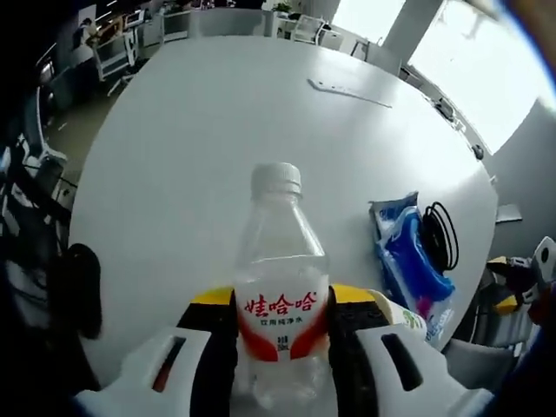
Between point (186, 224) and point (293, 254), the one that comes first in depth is point (293, 254).
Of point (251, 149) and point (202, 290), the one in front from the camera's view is point (202, 290).
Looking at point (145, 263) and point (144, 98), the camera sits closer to point (145, 263).
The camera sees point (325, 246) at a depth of 18.1 cm.
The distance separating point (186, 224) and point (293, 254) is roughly 12.5 cm.
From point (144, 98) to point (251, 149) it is 26.5 cm.
